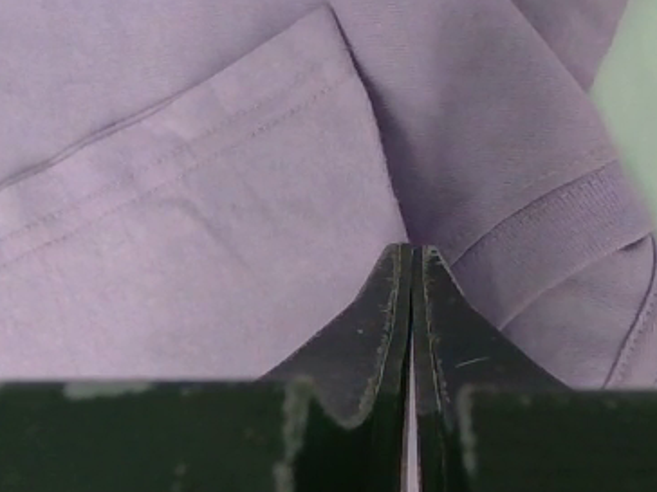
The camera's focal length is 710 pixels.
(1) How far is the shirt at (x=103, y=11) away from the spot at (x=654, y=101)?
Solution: It comes to 154mm.
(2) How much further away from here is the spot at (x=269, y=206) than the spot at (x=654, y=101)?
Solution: 30mm, approximately.
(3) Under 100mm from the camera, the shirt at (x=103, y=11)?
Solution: no
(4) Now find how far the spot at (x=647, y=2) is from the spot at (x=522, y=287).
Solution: I get 78mm.
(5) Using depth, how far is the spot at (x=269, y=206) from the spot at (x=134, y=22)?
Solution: Around 65mm.
